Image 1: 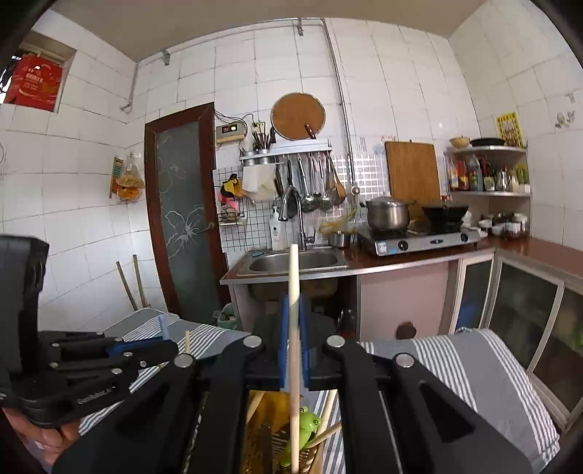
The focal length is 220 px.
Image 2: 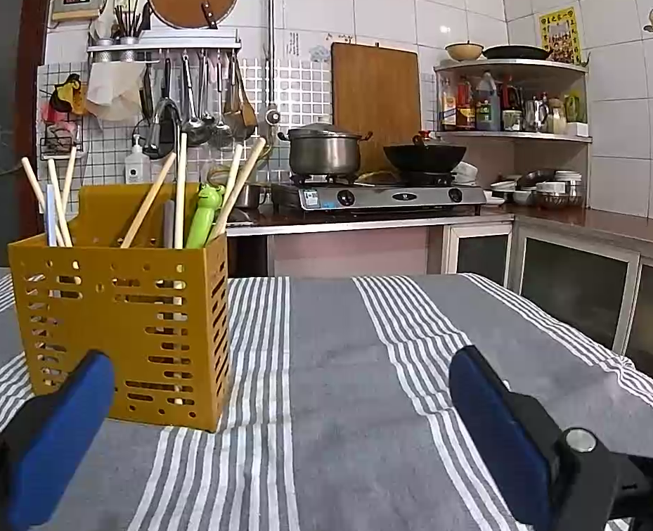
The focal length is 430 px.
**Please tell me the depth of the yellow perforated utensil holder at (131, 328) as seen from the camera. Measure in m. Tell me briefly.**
Approximately 0.26m.

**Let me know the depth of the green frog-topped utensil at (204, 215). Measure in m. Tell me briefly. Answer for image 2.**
The green frog-topped utensil at (204, 215) sits about 0.31m away.

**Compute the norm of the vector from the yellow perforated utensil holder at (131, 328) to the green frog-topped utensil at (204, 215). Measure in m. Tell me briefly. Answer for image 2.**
About 0.10m apart.

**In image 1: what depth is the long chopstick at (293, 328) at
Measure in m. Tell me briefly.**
That's 0.10m.

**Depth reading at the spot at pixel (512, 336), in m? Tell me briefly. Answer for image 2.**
It's 0.41m away.

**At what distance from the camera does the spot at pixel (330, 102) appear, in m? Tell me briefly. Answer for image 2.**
It's roughly 1.72m from the lens.

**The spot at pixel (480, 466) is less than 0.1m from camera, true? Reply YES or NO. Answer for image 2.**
NO

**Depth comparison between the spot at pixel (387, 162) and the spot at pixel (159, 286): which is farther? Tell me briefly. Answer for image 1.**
The spot at pixel (159, 286) is the farther one.

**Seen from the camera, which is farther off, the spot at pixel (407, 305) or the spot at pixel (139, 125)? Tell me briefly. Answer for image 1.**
The farther one is the spot at pixel (139, 125).

